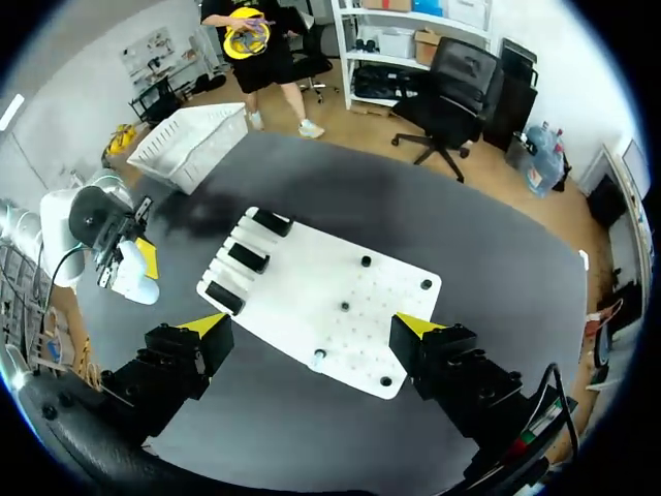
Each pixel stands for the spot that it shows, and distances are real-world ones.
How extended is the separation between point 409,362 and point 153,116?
127.26 inches

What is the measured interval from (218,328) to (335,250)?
0.207 m

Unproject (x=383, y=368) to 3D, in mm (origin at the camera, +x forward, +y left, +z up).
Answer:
(203, -72, -140)

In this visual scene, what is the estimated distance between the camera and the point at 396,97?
145.0 cm

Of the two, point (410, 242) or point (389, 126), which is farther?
point (389, 126)

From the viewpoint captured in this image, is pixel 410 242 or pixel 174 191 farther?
pixel 174 191

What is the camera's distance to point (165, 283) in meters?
0.302

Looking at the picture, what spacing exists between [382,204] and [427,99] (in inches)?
51.13

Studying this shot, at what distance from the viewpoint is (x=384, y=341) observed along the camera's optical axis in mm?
217

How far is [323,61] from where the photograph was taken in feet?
5.371

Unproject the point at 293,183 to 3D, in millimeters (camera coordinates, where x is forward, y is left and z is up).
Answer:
(357, 41, 96)

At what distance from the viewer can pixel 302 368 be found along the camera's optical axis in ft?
0.723

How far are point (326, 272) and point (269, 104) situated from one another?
2.400 metres

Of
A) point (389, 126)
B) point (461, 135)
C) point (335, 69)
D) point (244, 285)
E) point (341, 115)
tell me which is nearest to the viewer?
point (244, 285)

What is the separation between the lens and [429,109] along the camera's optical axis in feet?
3.322

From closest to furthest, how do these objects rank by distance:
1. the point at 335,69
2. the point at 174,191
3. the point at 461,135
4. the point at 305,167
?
the point at 305,167
the point at 174,191
the point at 461,135
the point at 335,69

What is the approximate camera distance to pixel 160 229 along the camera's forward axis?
36.4 cm

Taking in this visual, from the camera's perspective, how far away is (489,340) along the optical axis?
193 millimetres

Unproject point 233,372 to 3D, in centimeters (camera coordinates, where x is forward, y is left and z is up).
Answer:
(22.5, 10.7, -16.6)

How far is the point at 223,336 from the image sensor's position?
9.0 cm

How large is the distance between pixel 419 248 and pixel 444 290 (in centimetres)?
6.6

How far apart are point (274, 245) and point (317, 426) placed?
0.242 m
